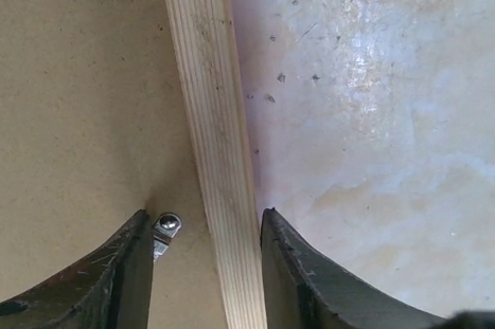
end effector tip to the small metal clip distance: 1.7 centimeters
